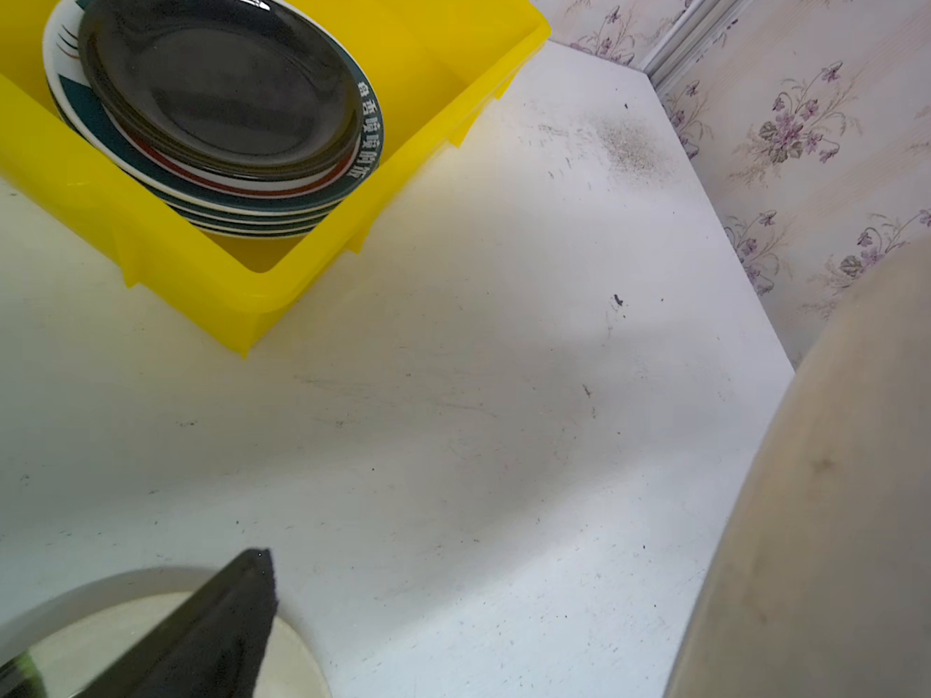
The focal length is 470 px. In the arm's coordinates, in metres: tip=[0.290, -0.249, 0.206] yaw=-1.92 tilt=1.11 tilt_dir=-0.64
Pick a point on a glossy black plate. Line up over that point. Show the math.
Glossy black plate: pixel (215, 72)
Going straight down, the gripper lands at: (308, 608)
Offset right in the picture: about -0.121 m
Offset up in the picture: about 0.277 m
Picture right, in the arm's axes = (cos(yaw), sin(yaw)) = (cos(-1.92), sin(-1.92)) = (-0.342, -0.940)
Picture up, in the arm's axes = (-sin(yaw), cos(yaw)) = (0.940, -0.342)
Move = offset right * picture right + offset up * picture up = -0.121 * (-0.342, -0.940) + 0.277 * (0.940, -0.342) = (0.302, 0.019) m
Target = tip + move = (0.290, -0.249) + (0.302, 0.019) = (0.592, -0.230) m
Length of the move = sqrt(0.302^2 + 0.019^2) = 0.303 m
Lined up before the move (within 0.02 m)? 0.303 >= 0.02, so no
